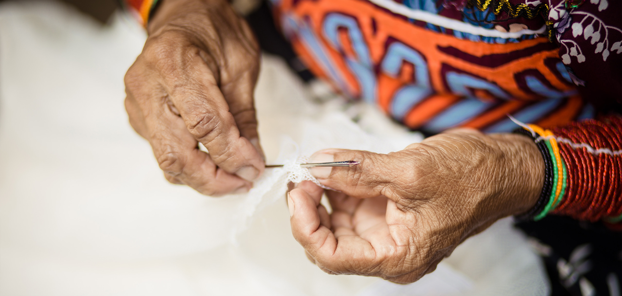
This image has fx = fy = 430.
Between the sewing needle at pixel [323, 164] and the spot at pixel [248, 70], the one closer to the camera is the sewing needle at pixel [323, 164].
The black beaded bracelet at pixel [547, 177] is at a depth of 21.8 centimeters.
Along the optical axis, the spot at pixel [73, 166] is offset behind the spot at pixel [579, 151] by 8.4 centimeters.
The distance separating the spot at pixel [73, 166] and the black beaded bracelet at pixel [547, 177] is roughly 29.8 centimeters.
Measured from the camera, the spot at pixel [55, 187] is 28.6 centimeters away.
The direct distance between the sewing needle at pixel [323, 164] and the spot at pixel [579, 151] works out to 13.1 centimeters.
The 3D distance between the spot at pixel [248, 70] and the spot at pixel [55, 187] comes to 15.7 centimeters.
